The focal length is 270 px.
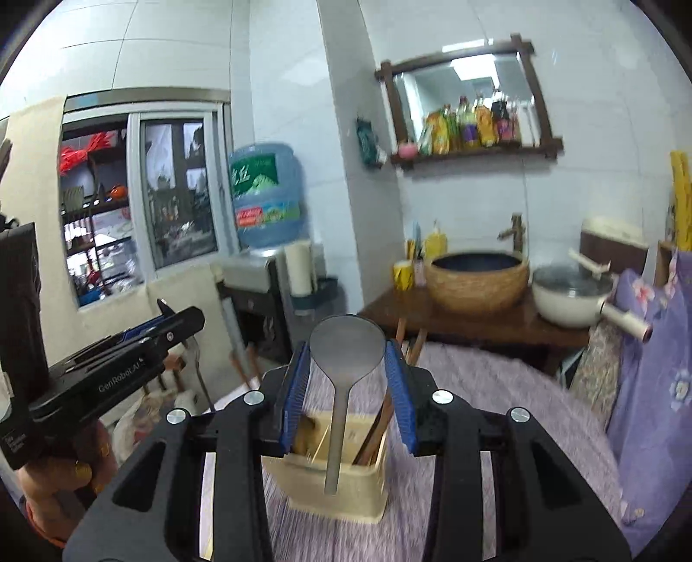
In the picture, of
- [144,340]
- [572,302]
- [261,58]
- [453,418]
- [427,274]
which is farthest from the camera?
[261,58]

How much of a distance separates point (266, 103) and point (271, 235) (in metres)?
0.668

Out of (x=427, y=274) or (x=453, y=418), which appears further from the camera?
(x=427, y=274)

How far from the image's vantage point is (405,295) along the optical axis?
1.049 m

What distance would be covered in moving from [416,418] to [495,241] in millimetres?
1131

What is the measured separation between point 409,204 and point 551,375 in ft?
3.090

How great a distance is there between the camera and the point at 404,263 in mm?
1137

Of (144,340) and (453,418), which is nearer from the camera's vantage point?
(453,418)

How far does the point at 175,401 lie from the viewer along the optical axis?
0.653m

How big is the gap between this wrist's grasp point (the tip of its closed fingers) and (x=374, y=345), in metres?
0.014

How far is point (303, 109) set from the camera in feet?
2.938

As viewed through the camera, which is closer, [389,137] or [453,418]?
[453,418]

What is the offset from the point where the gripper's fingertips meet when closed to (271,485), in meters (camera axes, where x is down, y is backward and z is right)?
(0.280, -0.175, -0.116)

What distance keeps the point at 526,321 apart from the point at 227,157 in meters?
1.311

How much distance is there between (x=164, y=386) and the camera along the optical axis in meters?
0.713

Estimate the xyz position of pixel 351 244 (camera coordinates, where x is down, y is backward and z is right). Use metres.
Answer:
(-0.125, -0.959, 0.017)

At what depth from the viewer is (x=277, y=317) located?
889 mm

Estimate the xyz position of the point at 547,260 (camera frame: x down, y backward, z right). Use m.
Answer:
(-0.081, -0.874, 0.837)

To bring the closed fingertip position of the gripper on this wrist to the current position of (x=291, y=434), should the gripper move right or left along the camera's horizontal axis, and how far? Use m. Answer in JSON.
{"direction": "left", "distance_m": 0.017}

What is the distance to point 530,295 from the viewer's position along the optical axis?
80.1 centimetres

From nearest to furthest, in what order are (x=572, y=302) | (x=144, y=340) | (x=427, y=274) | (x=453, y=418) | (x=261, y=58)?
1. (x=453, y=418)
2. (x=144, y=340)
3. (x=572, y=302)
4. (x=427, y=274)
5. (x=261, y=58)

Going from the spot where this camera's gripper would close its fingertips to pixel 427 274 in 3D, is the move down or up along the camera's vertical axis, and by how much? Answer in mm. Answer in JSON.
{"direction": "up", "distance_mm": 52}

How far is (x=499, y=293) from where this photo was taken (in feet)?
2.250

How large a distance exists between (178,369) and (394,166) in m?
1.212

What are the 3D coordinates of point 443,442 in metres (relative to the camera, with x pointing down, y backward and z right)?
(0.043, -0.057, 0.025)

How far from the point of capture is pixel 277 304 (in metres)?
0.876

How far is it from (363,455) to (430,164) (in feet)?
3.765
